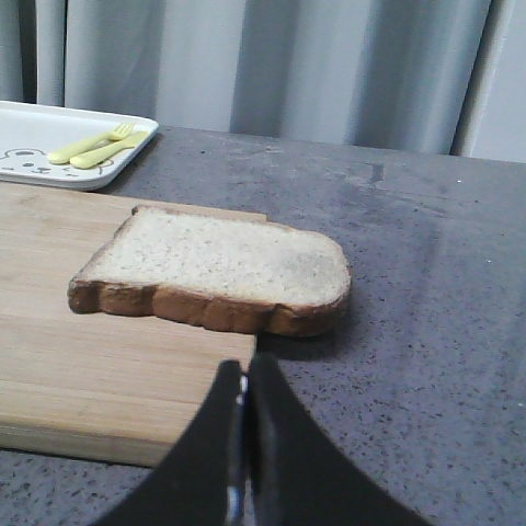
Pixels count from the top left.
1. Determine how far the end effector tips are from the brown-crusted white-bread sandwich. Report lengths in centimetres. Answer in JSON.
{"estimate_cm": 16.7}
